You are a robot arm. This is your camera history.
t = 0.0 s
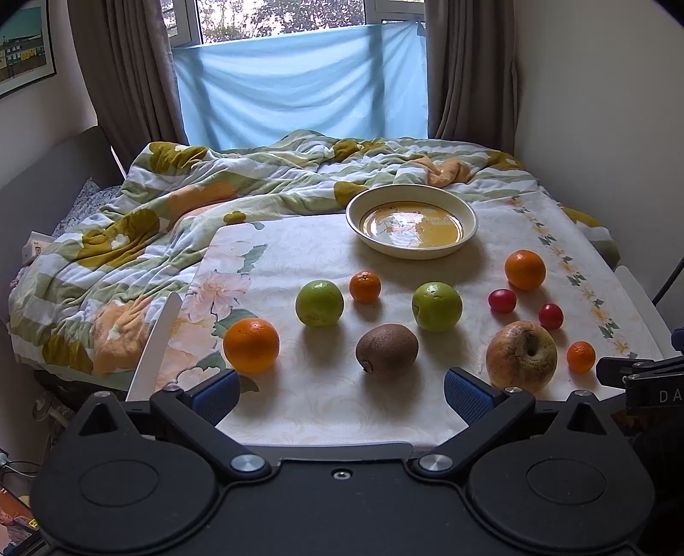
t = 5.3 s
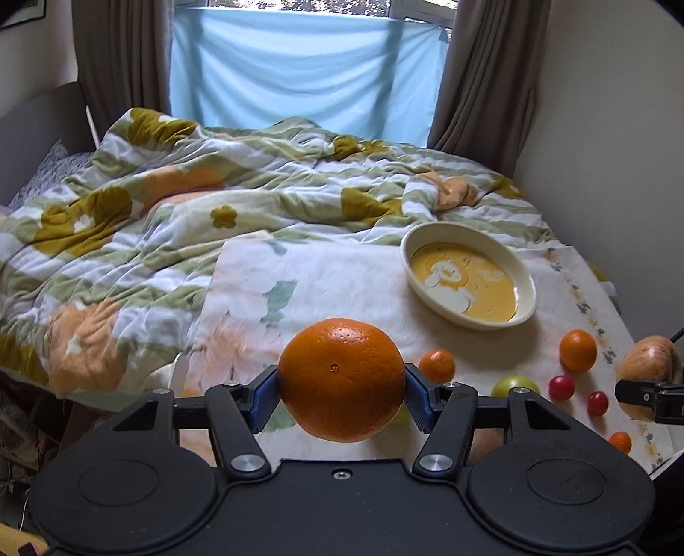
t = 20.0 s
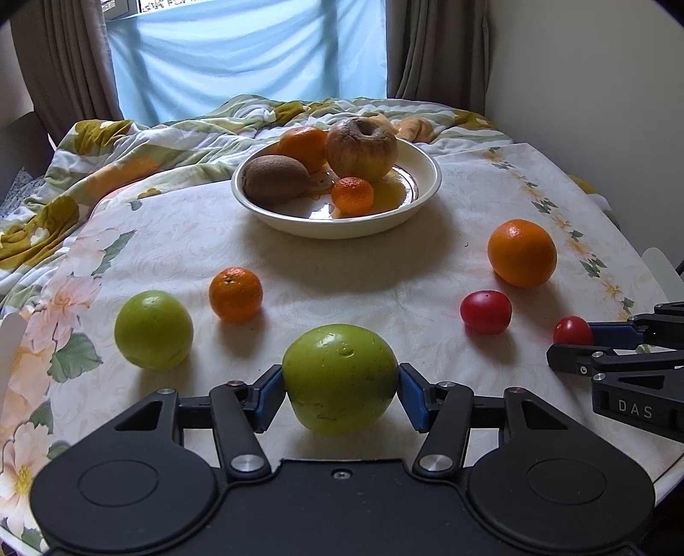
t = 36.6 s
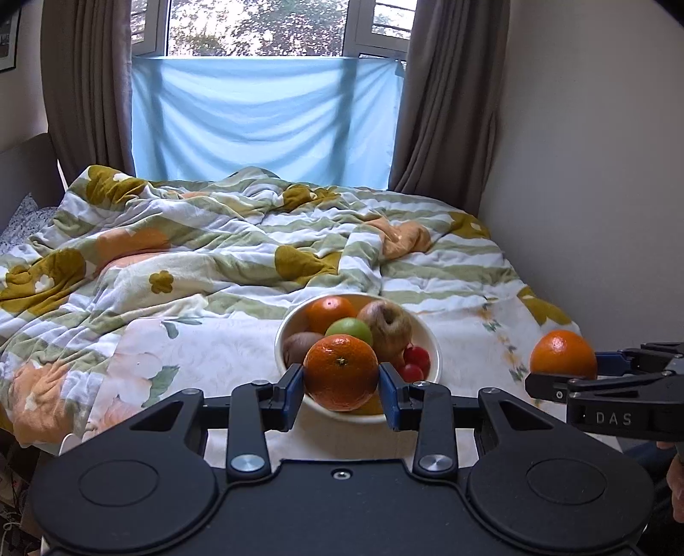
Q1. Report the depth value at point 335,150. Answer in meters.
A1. 1.423

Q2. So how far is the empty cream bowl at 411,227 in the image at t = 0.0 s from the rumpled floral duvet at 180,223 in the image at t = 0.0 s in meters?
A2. 0.739

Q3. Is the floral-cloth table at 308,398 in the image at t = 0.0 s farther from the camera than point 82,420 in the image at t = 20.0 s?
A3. Yes

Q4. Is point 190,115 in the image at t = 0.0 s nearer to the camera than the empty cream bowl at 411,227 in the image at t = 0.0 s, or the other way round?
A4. empty cream bowl at 411,227 in the image at t = 0.0 s

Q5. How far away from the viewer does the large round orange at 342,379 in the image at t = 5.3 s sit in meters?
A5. 0.116

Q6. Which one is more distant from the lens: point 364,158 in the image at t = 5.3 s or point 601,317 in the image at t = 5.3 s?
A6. point 364,158 in the image at t = 5.3 s

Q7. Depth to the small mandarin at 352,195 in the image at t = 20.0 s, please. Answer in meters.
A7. 0.253

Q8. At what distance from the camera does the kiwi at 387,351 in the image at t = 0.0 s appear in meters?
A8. 0.280

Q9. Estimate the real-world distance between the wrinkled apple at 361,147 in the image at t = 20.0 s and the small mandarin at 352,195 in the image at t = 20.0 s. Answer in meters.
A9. 0.051

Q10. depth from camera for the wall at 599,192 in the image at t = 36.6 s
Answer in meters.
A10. 0.684

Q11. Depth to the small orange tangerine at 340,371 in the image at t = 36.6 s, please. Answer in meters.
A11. 0.127

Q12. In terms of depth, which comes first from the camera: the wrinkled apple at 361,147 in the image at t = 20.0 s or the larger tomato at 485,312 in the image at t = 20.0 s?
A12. larger tomato

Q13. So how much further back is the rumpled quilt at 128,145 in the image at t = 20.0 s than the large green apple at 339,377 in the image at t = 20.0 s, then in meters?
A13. 0.584

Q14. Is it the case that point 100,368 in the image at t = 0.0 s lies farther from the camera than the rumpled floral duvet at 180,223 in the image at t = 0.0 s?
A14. No

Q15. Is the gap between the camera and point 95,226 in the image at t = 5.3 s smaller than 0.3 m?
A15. No

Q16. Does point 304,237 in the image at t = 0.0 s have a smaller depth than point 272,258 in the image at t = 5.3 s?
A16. No

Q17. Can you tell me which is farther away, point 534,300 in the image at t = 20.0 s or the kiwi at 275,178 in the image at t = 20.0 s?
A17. kiwi at 275,178 in the image at t = 20.0 s

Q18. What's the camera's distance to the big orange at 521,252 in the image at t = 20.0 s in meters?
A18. 0.199

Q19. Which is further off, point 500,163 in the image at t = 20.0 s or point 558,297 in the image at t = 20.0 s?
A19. point 500,163 in the image at t = 20.0 s

